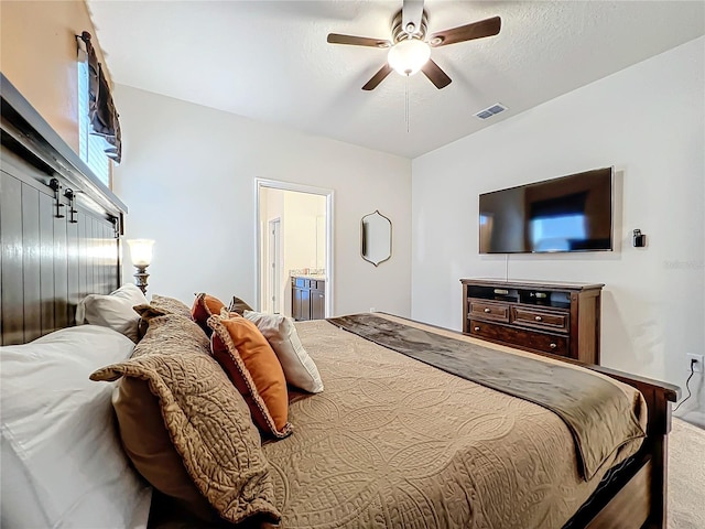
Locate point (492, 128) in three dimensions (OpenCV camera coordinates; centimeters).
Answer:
(171, -166, 378)

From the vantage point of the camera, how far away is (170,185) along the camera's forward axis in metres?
3.23

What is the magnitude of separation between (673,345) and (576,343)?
66 centimetres

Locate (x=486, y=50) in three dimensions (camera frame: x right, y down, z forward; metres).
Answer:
(1.05, -1.68, 2.43)

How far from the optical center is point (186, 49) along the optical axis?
8.02ft

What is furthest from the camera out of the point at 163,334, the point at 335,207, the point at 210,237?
the point at 335,207

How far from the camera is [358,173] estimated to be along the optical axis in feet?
14.8

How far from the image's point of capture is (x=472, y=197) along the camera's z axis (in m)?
4.07

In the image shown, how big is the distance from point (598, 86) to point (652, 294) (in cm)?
192

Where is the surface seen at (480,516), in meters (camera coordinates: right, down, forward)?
(0.31, 0.61, 0.76)

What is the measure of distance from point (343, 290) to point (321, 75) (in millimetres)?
2633

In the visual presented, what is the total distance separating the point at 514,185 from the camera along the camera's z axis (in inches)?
141

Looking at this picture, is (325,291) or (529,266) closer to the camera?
(529,266)

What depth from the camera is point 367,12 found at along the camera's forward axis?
2.08 metres

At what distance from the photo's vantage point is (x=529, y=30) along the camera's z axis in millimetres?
2230

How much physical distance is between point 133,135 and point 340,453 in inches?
141

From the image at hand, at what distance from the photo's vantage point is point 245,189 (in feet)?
12.0

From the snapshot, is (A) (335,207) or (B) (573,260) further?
(A) (335,207)

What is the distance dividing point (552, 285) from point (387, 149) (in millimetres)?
2933

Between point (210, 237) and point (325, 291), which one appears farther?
point (325, 291)

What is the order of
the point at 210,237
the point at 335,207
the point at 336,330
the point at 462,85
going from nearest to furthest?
the point at 336,330 < the point at 462,85 < the point at 210,237 < the point at 335,207

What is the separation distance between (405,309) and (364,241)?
130 cm

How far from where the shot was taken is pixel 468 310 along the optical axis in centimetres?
347
